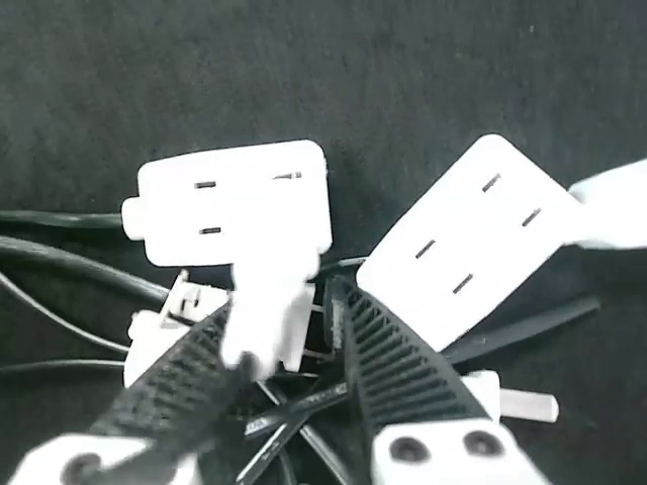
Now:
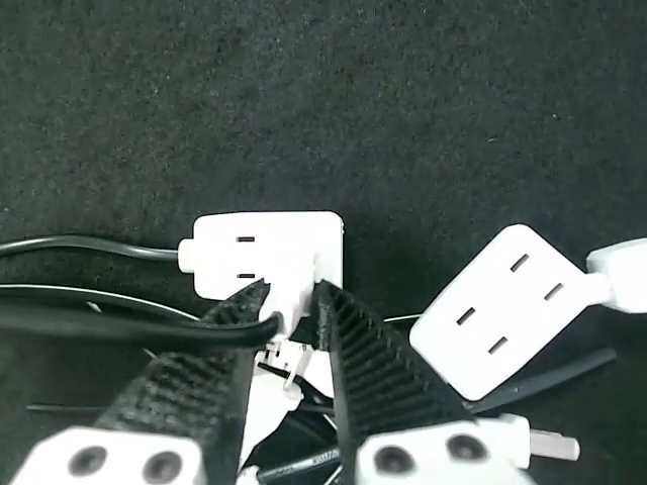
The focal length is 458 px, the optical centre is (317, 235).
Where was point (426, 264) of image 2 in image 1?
[381, 198]
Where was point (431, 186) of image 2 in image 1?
[388, 106]
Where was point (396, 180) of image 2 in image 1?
[348, 99]
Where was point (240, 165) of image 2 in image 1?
[160, 79]
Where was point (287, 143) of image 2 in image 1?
[218, 54]
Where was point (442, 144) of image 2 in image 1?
[401, 58]
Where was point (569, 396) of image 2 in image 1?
[545, 352]
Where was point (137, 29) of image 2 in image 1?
out of view
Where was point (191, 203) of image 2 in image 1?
[99, 125]
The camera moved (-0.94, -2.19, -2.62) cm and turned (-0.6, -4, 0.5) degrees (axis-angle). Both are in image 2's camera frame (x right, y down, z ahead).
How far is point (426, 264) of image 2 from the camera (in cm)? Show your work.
Same point in image 1: (381, 198)
Lens distortion: small
Corrected for the turn = (381, 198) rotated by (0.6, 4, -0.5) degrees = (414, 192)
Disparity in y = 192 − 264 = -72 px
Pixels from centre = 192 − 235 = -43 px
Depth = (focal length × move down − pixels from centre × move ahead) / disparity = (458 × (-2.19) − (-43) × (-2.62)) / (-72) = (-1003.02 − 112.66) / (-72) = -1115.68 / (-72) = 15.5 cm
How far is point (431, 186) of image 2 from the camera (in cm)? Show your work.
Same point in image 1: (388, 106)
Lens distortion: small
Corrected for the turn = (388, 106) rotated by (0.6, 4, -0.5) degrees = (420, 98)
Disparity in y = 98 − 186 = -88 px
Pixels from centre = 98 − 235 = -137 px
Depth = (focal length × move down − pixels from centre × move ahead) / disparity = (458 × (-2.19) − (-137) × (-2.62)) / (-88) = (-1003.02 − 358.94) / (-88) = -1361.96 / (-88) = 15.5 cm
